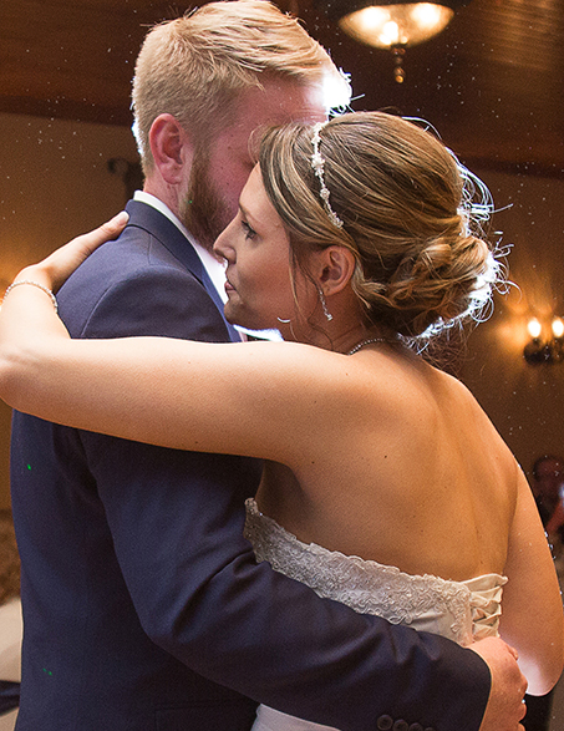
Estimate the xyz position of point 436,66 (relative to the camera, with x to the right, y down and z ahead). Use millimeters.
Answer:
(422, -817, 2948)

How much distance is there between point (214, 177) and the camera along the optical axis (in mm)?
1494

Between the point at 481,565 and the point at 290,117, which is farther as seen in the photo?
the point at 290,117

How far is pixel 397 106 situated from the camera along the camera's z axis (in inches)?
115

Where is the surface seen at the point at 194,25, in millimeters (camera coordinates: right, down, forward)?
(-124, -482, 1527)

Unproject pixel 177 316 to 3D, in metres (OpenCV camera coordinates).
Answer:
(-0.12, -0.05, 1.18)

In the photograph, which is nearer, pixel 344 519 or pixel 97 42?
pixel 344 519

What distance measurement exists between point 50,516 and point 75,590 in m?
0.09

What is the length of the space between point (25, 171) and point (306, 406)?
1672mm

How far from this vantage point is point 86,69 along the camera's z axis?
2.62 metres

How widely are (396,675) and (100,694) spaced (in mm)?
369

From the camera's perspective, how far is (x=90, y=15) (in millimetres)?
2624

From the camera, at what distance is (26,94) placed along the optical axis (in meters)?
2.55

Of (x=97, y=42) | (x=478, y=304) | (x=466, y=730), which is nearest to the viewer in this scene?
(x=466, y=730)

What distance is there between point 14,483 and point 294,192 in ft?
1.72

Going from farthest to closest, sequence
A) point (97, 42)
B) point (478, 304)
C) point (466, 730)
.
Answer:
point (97, 42) → point (478, 304) → point (466, 730)

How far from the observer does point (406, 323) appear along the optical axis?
126cm

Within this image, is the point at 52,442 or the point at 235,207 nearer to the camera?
the point at 52,442

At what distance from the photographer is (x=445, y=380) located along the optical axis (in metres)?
1.29

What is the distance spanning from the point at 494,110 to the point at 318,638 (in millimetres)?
2252

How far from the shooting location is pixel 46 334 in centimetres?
115

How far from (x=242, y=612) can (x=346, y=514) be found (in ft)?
0.56

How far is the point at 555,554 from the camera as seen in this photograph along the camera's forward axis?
3106mm
